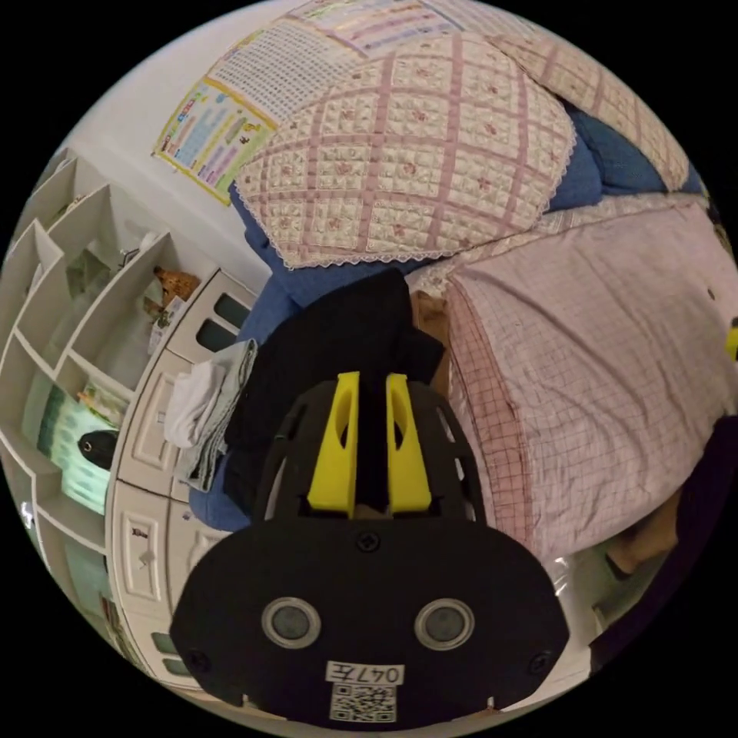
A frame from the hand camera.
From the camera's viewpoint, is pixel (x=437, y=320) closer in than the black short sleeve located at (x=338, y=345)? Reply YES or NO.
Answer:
NO
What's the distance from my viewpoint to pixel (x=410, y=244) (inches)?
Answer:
23.4 inches
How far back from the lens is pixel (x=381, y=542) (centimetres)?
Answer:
4.7 centimetres
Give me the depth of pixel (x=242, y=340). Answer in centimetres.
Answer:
77.8 centimetres
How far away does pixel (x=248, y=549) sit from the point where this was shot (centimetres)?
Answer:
4.3 centimetres
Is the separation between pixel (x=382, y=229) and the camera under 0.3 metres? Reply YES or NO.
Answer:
NO
